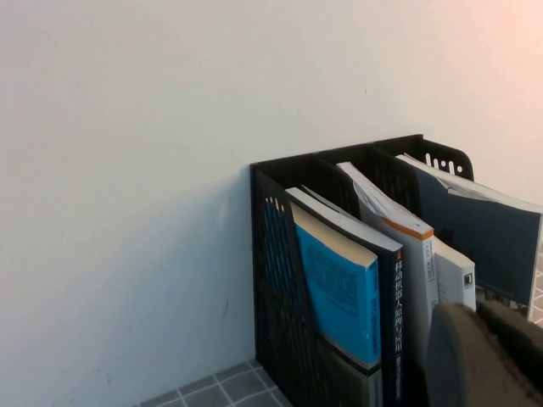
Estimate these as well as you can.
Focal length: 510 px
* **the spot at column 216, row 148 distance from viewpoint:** 57 cm
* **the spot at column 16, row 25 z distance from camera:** 44 cm
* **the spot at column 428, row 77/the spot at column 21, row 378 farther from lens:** The spot at column 428, row 77
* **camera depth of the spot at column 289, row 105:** 61 cm
